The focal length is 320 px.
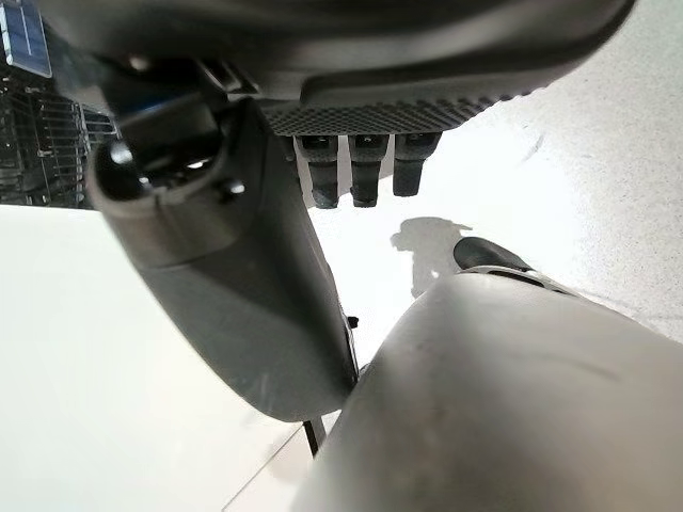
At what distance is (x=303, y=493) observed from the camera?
2.60 inches

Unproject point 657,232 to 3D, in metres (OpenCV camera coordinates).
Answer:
(0.547, -0.061, 0.553)

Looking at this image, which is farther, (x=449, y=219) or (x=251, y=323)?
(x=449, y=219)

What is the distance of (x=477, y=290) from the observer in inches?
5.00

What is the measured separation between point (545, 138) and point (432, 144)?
1.966 ft

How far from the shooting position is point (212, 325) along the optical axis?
0.218 ft

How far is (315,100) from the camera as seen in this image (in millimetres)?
66

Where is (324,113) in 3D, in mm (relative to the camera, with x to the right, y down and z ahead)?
(-4, -36, 76)

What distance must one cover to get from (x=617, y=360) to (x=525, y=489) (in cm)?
5.8

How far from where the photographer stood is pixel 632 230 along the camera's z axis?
563 millimetres

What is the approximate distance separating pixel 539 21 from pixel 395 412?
0.07 metres

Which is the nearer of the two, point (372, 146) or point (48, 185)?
point (372, 146)

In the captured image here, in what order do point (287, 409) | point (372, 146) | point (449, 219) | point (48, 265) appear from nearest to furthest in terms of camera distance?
point (287, 409), point (372, 146), point (48, 265), point (449, 219)

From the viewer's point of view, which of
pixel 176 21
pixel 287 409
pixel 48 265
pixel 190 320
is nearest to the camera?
pixel 176 21

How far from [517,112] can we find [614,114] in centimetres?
15.8

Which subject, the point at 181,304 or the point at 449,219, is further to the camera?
the point at 449,219

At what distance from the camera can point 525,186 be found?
0.60 meters

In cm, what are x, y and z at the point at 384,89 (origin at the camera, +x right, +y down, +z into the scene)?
(0.8, -3.4, 6.2)

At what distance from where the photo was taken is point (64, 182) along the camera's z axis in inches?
18.84

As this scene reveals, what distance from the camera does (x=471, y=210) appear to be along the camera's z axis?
2.035ft

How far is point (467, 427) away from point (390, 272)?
0.61 m

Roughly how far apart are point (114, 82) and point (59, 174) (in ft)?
1.91

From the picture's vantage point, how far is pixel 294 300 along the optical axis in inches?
2.62
